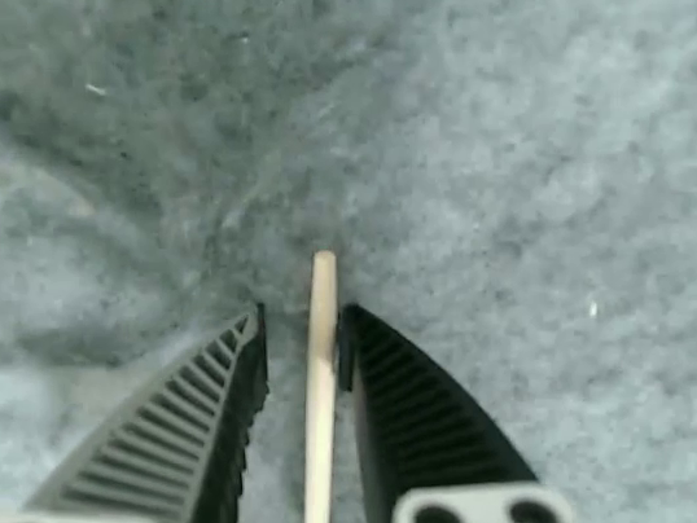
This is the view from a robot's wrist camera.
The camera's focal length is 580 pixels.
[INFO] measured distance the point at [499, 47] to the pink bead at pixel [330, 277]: pink bead not visible
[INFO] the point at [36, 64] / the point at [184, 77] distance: 2.4 cm
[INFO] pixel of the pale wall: pale wall not visible
